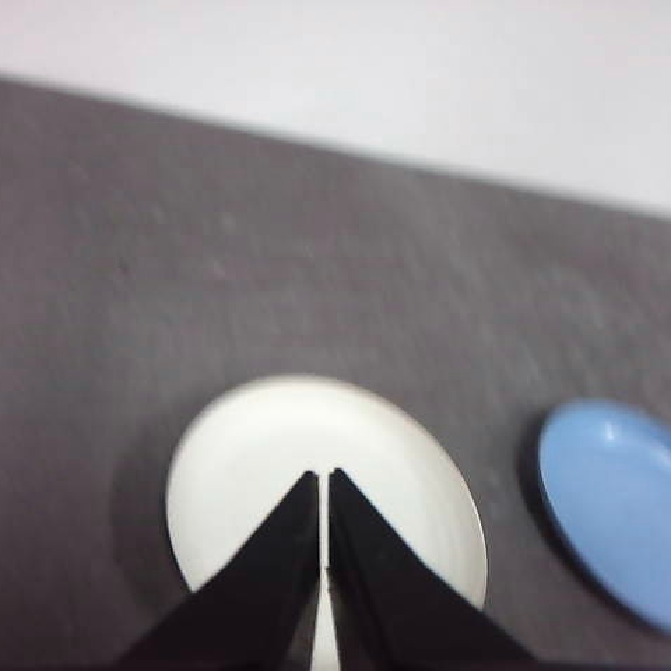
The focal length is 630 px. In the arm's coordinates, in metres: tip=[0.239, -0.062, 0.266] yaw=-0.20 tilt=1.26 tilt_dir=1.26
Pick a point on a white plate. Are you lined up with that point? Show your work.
White plate: at (271, 462)
Going straight down, the gripper lands: below the image
Offset right in the image ≈ 0.035 m
Offset up in the image ≈ 0.198 m
Image right, in the arm's axes = (cos(yaw), sin(yaw)) = (cos(-0.20), sin(-0.20)) = (0.980, -0.199)
Image up, in the arm's axes = (-sin(yaw), cos(yaw)) = (0.199, 0.980)
Move = offset right * image right + offset up * image up = 0.035 * (0.980, -0.199) + 0.198 * (0.199, 0.980) = (0.074, 0.187) m
Goal = tip + move = (0.239, -0.062) + (0.074, 0.187) = (0.313, 0.125) m
Length of the move = sqrt(0.074^2 + 0.187^2) = 0.201 m
Lined up (within 0.02 m)? 0.201 >= 0.02, so no
